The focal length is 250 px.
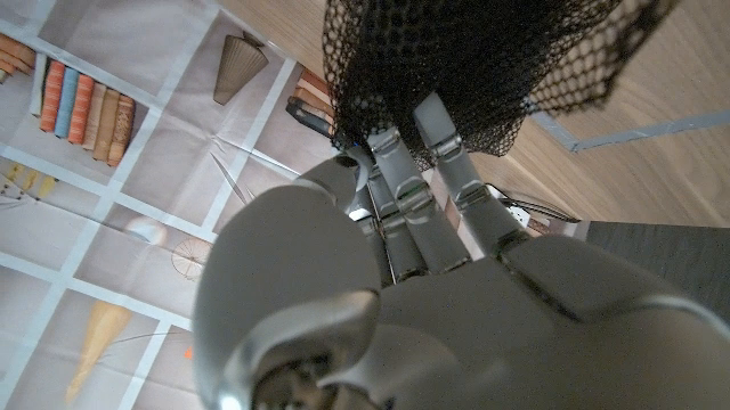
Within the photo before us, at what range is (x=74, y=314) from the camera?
40.7cm

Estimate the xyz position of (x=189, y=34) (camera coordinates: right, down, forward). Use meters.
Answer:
(-0.298, -0.287, 0.446)

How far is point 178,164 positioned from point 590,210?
741 millimetres

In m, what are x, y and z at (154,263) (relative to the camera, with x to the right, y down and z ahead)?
(-0.349, 0.081, 0.432)

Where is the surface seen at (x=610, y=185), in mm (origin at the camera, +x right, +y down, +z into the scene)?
(379, -37, 382)

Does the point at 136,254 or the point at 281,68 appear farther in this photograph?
the point at 281,68

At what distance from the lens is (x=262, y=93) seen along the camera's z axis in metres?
0.478

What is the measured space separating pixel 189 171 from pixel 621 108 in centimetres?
60.5

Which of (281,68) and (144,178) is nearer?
(144,178)

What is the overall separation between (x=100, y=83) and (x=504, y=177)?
0.732 metres

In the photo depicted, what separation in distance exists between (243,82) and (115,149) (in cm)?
23.2

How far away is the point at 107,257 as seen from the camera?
417mm

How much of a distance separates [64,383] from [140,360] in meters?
0.106

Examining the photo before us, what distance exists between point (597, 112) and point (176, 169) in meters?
0.610

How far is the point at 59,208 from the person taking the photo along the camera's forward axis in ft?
1.322

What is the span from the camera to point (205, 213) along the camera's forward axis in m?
0.450

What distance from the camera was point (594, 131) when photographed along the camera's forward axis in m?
0.313

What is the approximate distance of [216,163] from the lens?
455mm

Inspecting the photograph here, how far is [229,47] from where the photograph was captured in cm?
46.2

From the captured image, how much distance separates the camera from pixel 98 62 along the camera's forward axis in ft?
1.359
